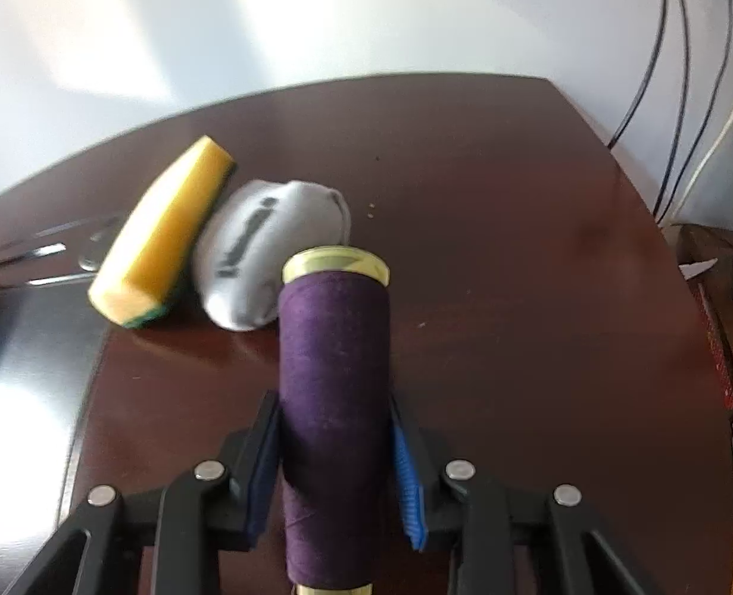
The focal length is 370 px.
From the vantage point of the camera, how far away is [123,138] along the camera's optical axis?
1.224 ft

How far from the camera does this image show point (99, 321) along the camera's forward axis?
19.4cm

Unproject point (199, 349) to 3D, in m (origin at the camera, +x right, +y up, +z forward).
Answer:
(-0.087, -0.027, 0.175)

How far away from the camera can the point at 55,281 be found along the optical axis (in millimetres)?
227

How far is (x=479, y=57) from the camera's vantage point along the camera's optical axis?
1.066 ft

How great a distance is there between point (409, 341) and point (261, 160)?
0.196 meters

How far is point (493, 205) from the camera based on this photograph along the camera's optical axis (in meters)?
0.215

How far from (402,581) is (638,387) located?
0.457ft

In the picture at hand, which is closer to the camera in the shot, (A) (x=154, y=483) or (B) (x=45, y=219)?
(A) (x=154, y=483)

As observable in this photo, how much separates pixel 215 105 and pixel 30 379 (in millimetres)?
355

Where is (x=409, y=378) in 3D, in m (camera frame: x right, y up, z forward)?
(0.019, -0.035, 0.156)

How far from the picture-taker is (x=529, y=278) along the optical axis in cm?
18.1

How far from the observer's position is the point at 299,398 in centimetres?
10.7

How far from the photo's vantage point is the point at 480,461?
13.2 cm

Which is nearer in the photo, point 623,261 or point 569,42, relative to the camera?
point 623,261

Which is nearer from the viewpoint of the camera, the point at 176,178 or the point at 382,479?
the point at 382,479

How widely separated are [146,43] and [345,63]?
0.780 feet

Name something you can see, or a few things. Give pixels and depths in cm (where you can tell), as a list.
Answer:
- yellow sponge (167, 237): 16.5 cm
- grey rolled sock (262, 255): 16.2 cm
- purple thread spool (335, 416)
